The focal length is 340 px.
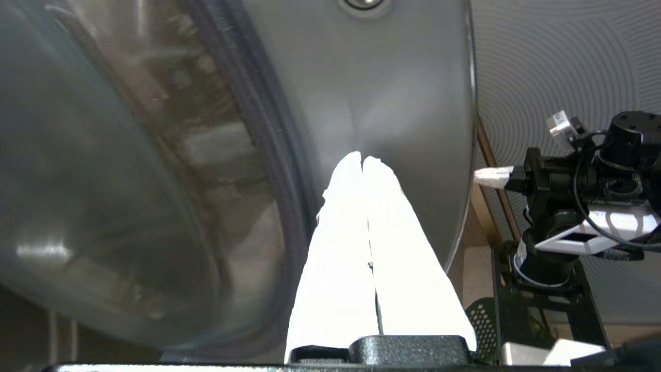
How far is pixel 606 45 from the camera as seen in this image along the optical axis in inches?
24.76

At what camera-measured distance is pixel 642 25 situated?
0.593m

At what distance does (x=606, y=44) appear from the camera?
627mm

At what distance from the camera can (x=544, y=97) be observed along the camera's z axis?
73.2 centimetres

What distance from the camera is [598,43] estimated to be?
24.86 inches

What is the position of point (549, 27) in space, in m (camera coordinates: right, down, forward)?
(0.423, -0.312, 0.652)

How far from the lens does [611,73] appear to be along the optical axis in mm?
649

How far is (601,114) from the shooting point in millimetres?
678

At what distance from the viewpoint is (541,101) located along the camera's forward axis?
2.425ft

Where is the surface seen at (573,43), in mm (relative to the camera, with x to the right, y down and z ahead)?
(468, -280, 649)

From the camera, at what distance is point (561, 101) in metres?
0.716
